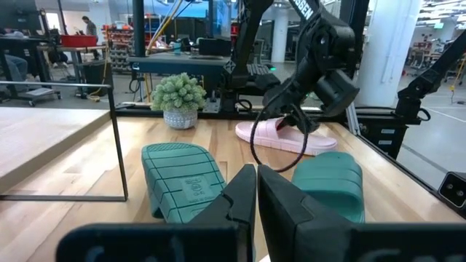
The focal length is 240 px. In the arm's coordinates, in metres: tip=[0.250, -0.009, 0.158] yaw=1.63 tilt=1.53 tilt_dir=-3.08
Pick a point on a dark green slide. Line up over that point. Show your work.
Dark green slide: at (185, 182)
Where the gripper would land: below the picture
Offset right in the picture ≈ -0.071 m
Offset up in the picture ≈ 0.166 m
Picture right, in the arm's axes = (cos(yaw), sin(yaw)) = (cos(1.63), sin(1.63)) = (-0.059, 0.998)
Picture up, in the arm's axes = (-sin(yaw), cos(yaw)) = (-0.998, -0.059)
Move = offset right * picture right + offset up * picture up = -0.071 * (-0.059, 0.998) + 0.166 * (-0.998, -0.059) = (-0.161, -0.081) m
New position = tip + move = (0.250, -0.009) + (-0.161, -0.081) = (0.089, -0.090) m
Length of the move = sqrt((-0.161)^2 + (-0.081)^2) = 0.180 m
Lined up already (within 0.02 m)? 0.180 >= 0.02, so no
